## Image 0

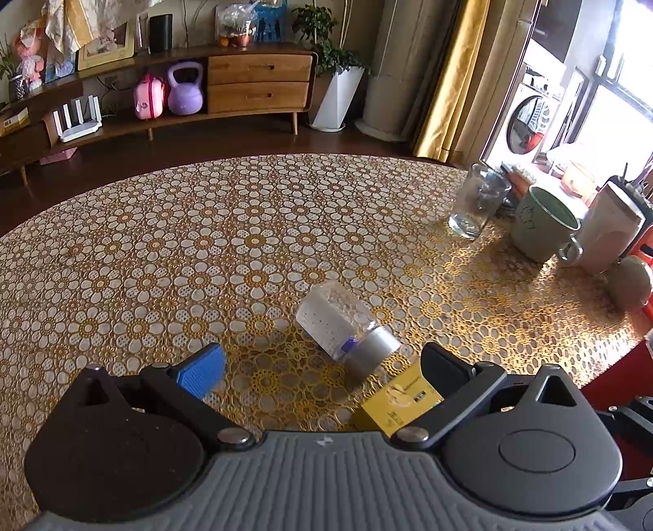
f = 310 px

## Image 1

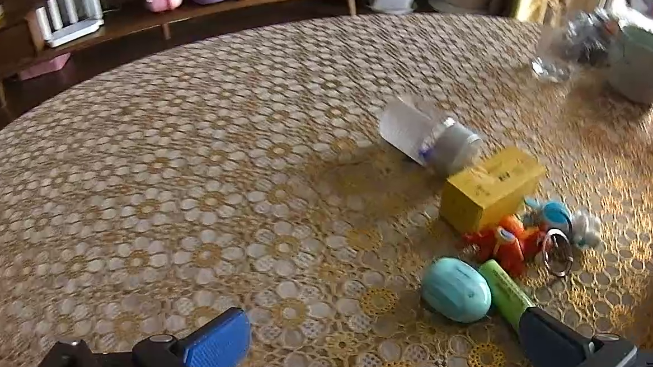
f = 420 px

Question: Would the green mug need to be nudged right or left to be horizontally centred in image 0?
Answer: left

